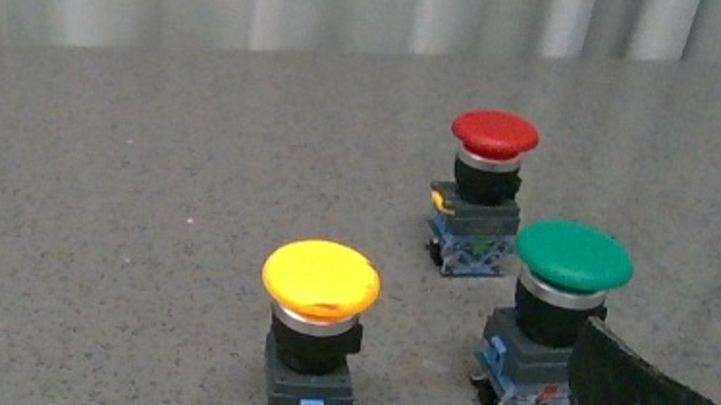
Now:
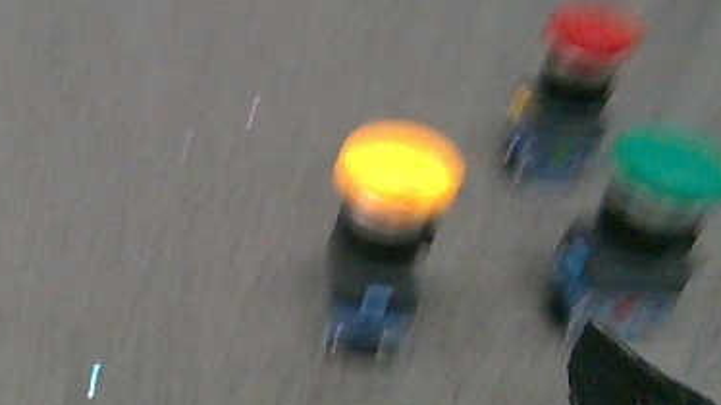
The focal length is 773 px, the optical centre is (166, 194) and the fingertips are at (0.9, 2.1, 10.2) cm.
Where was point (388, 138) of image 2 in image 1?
[307, 253]
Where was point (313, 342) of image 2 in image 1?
out of view
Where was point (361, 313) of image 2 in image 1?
out of view
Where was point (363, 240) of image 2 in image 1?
[293, 352]
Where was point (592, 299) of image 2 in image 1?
[516, 394]
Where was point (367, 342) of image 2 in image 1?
out of view
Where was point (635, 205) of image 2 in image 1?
[542, 301]
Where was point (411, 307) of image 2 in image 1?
out of view
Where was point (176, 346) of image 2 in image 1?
out of view
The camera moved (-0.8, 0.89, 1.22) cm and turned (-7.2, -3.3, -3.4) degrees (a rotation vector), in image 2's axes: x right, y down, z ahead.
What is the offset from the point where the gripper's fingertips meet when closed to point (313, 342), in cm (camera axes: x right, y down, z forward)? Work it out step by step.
In image 1: out of view, so can't triangulate
Depth by eye ≈ 28.0 cm
Right of the camera = (x - centre x) × depth / focal length = (313 - 166) × 28.0 / 773 = 5.3 cm
Down from the camera = (y - centre y) × depth / focal length = (342 - 194) × 28.0 / 773 = 5.4 cm
From the fingertips = (right, down, depth) - fingertips = (5.3, 5.4, 28.0) - (0.9, 2.1, 10.2) = (4.4, 3.3, 17.8) cm
Between the fingers? no
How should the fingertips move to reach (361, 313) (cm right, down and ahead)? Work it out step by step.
In image 1: out of view, so can't triangulate
Depth by eye ≈ 25.6 cm
Right of the camera = (x - centre x) × depth / focal length = (361 - 166) × 25.6 / 773 = 6.5 cm
Down from the camera = (y - centre y) × depth / focal length = (313 - 194) × 25.6 / 773 = 3.9 cm
From the fingertips = (right, down, depth) - fingertips = (6.5, 3.9, 25.6) - (0.9, 2.1, 10.2) = (5.6, 1.8, 15.4) cm
Between the fingers? no
